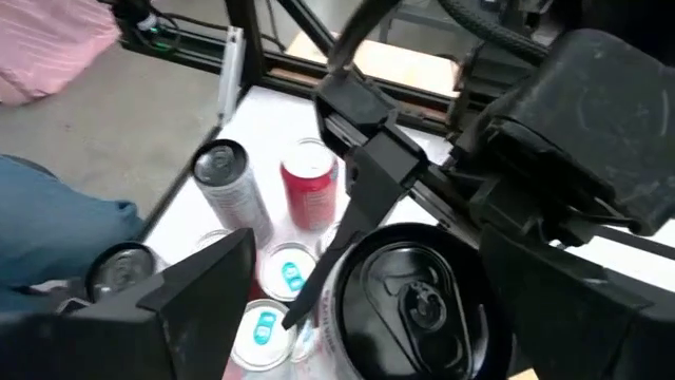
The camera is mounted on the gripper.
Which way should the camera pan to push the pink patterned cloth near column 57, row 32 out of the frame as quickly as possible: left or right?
Right.

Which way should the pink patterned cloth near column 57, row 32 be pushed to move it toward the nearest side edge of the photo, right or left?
Left.

